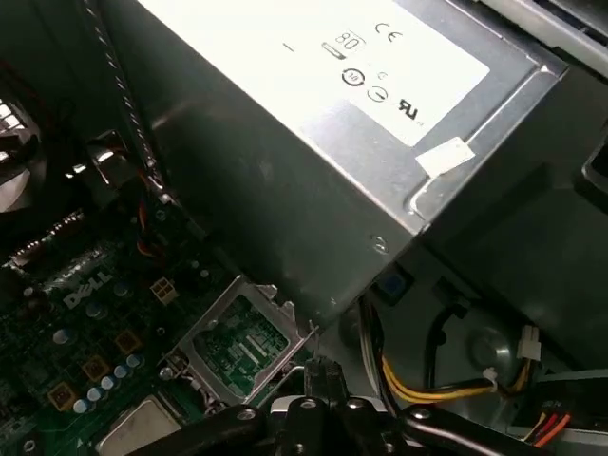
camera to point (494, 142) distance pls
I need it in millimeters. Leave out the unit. 98
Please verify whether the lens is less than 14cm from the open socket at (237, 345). no
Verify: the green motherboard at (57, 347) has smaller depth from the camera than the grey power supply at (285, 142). no
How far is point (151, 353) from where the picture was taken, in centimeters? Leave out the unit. 19.5
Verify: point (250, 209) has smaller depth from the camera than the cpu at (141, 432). yes
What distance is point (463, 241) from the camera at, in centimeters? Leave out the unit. 22.3
